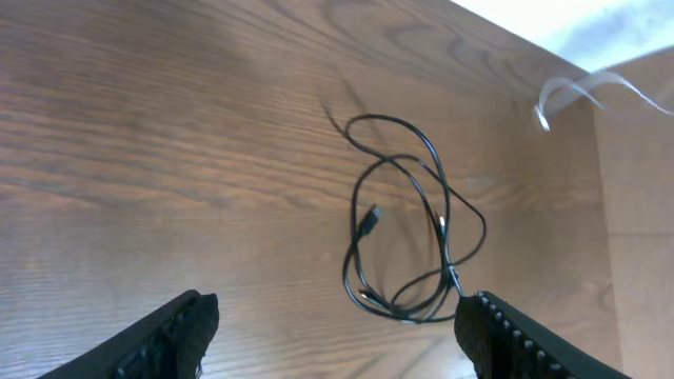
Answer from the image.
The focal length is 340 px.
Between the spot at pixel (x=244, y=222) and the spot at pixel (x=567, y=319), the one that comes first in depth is the spot at pixel (x=244, y=222).
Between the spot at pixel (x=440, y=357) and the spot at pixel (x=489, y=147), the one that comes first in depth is the spot at pixel (x=440, y=357).
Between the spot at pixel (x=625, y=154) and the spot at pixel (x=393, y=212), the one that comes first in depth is the spot at pixel (x=393, y=212).
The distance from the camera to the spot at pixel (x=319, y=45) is 0.413 metres.
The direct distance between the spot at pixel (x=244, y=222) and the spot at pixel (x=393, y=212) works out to 0.198 metres.
